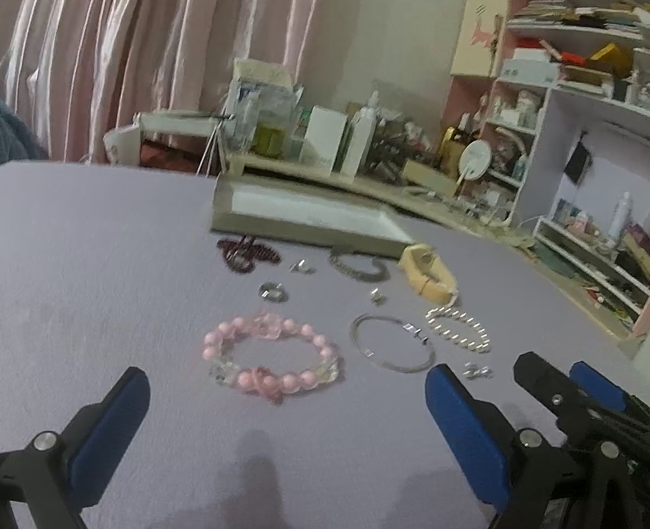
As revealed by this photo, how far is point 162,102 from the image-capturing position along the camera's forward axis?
0.996 metres

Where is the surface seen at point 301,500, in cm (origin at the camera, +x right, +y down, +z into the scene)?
(-0.8, 11.0, 12.7)

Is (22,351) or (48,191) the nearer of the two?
(22,351)

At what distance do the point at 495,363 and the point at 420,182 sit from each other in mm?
1004

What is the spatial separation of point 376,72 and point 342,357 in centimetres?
132.8

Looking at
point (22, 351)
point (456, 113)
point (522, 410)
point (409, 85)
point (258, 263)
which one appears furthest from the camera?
point (456, 113)

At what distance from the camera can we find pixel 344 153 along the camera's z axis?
3.386 ft

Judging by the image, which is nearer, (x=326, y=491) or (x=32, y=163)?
(x=326, y=491)

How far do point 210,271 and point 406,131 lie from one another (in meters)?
1.202

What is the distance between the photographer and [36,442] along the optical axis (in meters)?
0.049

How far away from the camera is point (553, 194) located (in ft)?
3.428

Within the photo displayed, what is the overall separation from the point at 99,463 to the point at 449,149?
4.818 ft

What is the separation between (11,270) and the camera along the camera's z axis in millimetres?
186

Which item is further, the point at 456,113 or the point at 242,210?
the point at 456,113

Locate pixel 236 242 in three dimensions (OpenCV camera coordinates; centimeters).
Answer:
(-9.3, -2.4, 34.2)

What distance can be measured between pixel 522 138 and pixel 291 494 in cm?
127.9

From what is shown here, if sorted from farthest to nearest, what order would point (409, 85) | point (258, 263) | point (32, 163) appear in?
point (409, 85) > point (32, 163) > point (258, 263)

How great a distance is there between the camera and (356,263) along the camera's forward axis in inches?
15.21

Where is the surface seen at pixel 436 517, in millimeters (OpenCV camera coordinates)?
(63, 131, 130)

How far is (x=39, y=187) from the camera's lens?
0.343 metres

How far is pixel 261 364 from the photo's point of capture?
0.202 m

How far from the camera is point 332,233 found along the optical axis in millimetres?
391

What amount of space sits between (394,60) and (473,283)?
116.7 cm
